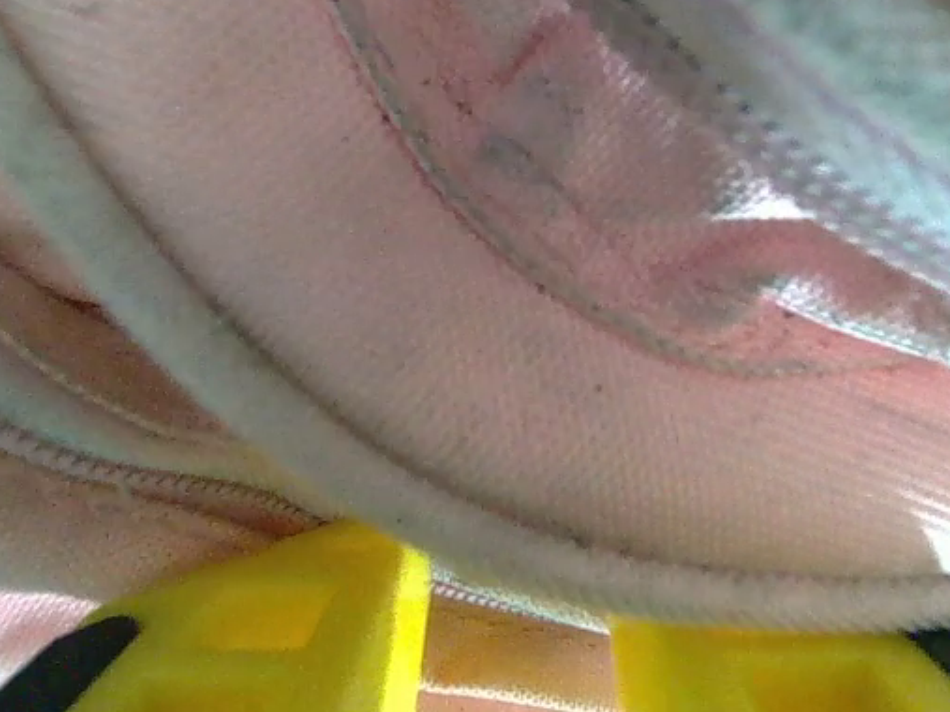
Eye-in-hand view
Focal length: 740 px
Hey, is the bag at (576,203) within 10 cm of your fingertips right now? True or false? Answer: true
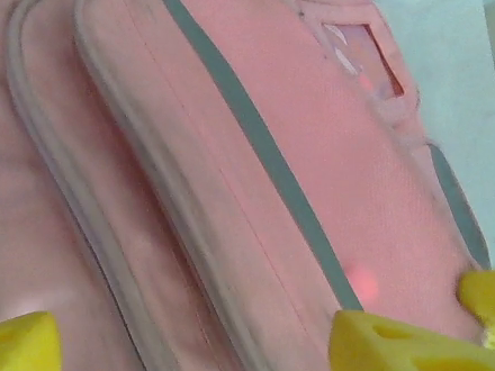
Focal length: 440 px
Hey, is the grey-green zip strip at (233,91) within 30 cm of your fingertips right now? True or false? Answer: true
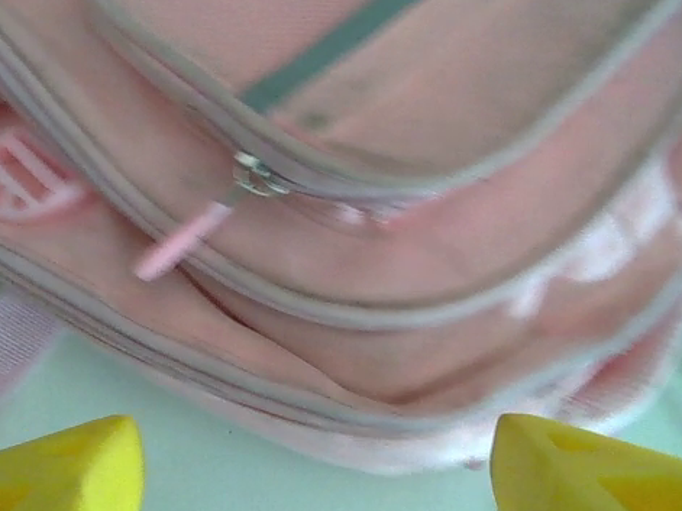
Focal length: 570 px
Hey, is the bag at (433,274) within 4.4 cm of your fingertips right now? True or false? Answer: false
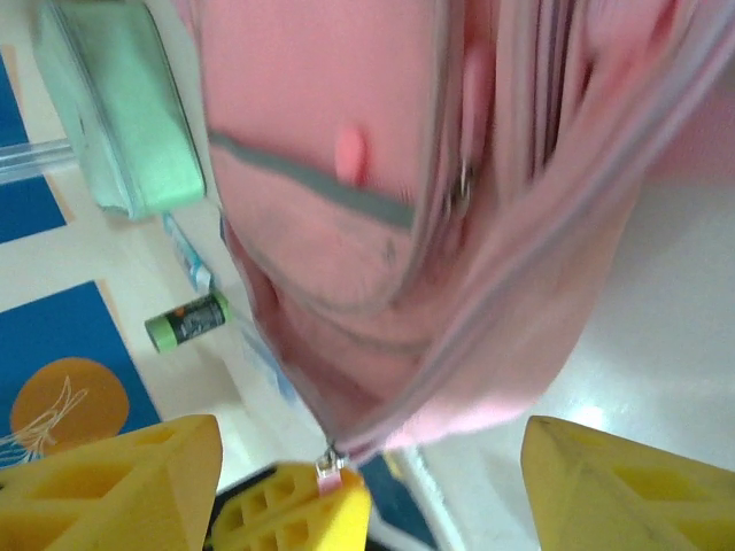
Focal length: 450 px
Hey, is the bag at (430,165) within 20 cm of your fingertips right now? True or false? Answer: true
